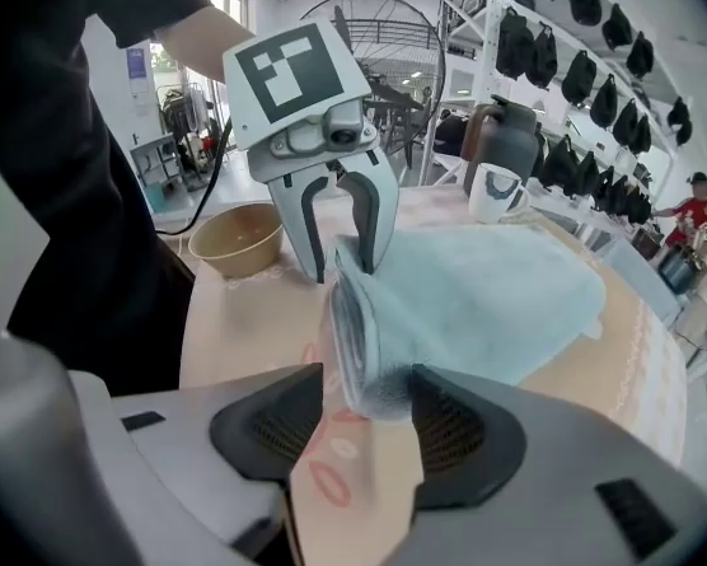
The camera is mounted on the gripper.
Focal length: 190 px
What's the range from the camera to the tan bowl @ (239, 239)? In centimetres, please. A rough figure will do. 24 cm from the camera.
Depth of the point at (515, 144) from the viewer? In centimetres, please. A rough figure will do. Depth: 23 cm.
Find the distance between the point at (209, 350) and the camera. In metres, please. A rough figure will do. Approximately 0.15 m.
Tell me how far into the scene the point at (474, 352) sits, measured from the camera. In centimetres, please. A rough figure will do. The depth is 13 cm.
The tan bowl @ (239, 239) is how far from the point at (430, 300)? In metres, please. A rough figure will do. Best guess: 0.25 m.
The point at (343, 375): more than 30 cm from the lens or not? No
